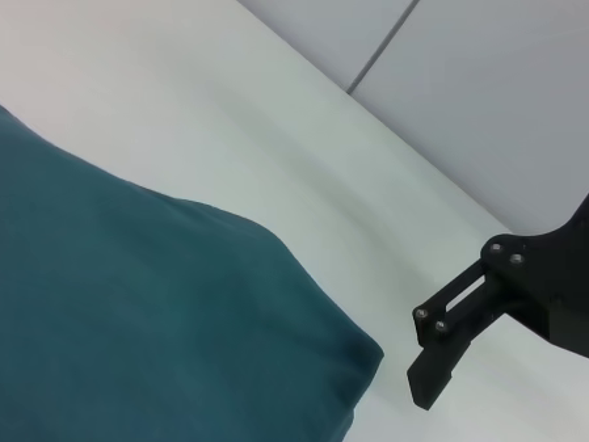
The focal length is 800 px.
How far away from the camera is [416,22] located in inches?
30.19

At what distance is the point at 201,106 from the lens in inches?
22.49

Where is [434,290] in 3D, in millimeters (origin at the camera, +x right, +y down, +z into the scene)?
(100, 50, 568)

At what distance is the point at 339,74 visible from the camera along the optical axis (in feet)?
2.649

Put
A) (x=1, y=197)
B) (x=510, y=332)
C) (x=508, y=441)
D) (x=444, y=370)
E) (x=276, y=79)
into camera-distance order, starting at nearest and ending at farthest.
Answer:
(x=444, y=370), (x=1, y=197), (x=508, y=441), (x=510, y=332), (x=276, y=79)

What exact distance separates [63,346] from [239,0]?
1.879 feet

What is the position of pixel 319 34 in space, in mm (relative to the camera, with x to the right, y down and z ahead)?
(25, -185, 803)

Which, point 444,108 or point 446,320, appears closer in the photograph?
point 446,320

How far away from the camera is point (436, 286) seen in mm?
573

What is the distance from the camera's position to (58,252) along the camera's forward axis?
14.05 inches

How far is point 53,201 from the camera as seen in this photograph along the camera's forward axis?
0.381m

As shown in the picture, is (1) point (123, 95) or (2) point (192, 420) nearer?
(2) point (192, 420)

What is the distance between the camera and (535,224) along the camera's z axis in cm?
77.8

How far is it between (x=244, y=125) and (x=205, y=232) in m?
0.177

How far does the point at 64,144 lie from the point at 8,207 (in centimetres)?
8.0

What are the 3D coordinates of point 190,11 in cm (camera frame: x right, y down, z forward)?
(-9.1, -18.3, 70.9)

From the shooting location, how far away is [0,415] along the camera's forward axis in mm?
275

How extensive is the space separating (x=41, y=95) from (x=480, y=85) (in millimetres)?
444

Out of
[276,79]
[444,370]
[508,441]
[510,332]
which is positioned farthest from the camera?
[276,79]

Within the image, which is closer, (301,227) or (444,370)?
(444,370)

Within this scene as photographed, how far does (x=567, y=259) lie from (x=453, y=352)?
0.180 feet

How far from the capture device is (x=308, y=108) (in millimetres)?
704

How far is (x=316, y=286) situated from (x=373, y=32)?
40.4 centimetres
